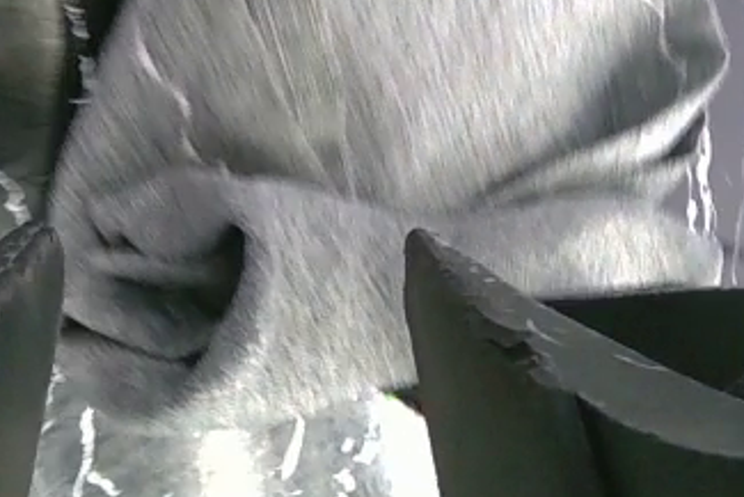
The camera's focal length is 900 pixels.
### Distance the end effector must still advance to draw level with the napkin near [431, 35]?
9.6 centimeters

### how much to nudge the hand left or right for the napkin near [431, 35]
Right 5.0 centimeters

